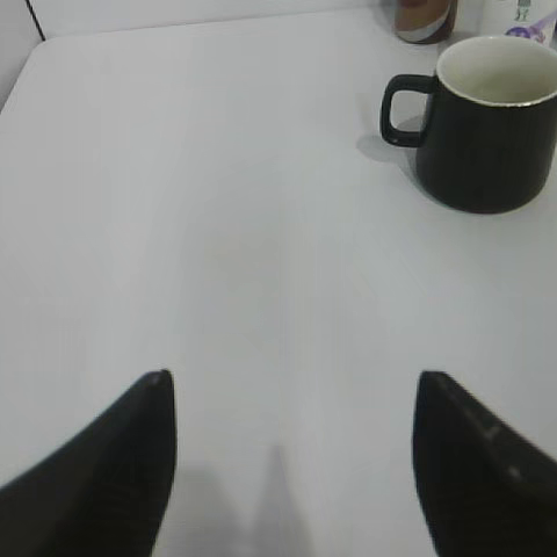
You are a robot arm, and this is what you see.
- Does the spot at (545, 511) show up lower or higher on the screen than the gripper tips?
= lower
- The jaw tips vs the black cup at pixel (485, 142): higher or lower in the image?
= lower
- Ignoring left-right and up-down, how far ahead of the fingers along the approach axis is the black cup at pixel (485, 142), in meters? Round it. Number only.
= 0.26
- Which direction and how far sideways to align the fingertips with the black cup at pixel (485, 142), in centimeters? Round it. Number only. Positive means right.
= +12
